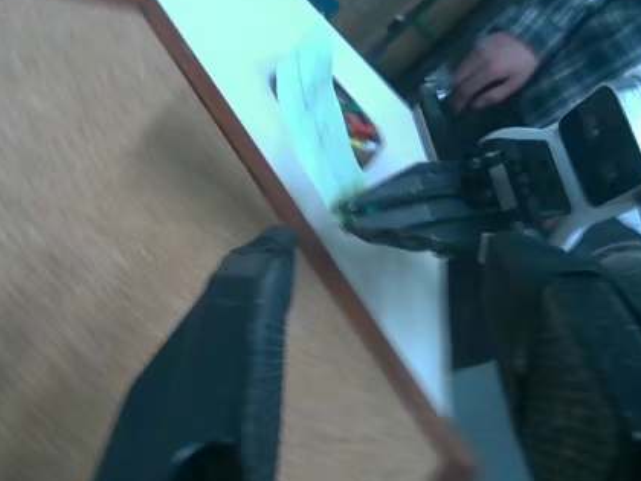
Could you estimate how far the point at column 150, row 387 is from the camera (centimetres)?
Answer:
7.0
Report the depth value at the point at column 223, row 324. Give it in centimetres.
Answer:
7.5
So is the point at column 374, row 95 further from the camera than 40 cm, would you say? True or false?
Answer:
True
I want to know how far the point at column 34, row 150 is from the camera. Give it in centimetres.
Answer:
19.4
